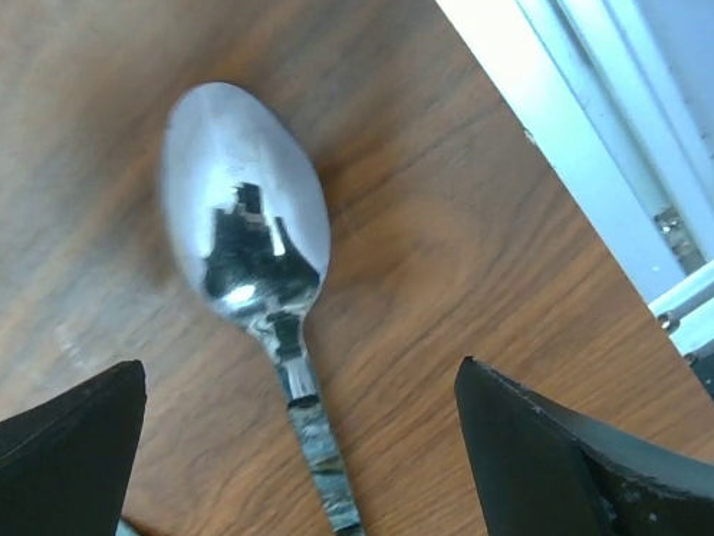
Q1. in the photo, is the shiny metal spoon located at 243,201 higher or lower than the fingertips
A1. higher

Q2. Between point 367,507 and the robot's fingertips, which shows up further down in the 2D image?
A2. point 367,507

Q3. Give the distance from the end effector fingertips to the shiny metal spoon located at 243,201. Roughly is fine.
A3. 5 cm

